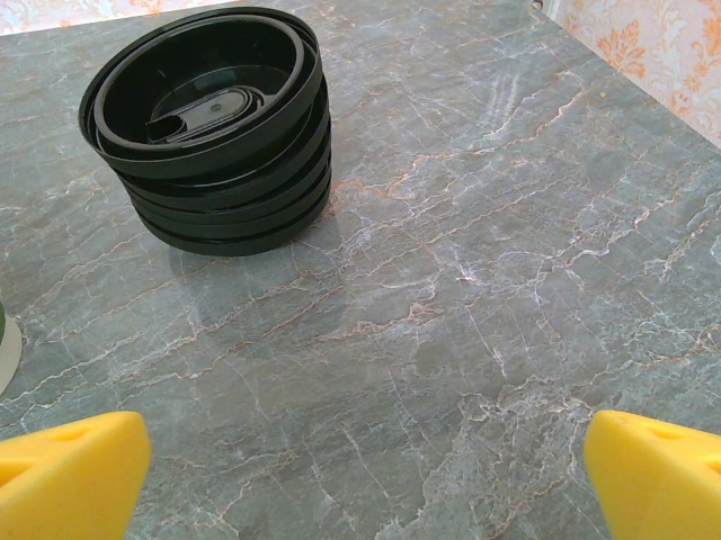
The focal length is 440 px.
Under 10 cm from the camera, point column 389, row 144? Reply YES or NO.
NO
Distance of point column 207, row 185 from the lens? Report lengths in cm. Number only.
15.2
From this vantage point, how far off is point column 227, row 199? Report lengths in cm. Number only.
16.0
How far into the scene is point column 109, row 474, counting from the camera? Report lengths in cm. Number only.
8.1
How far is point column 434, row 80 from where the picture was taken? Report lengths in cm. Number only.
29.0
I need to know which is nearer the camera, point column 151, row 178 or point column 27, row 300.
point column 151, row 178
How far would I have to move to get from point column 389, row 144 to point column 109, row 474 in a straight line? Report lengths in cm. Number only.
20.9
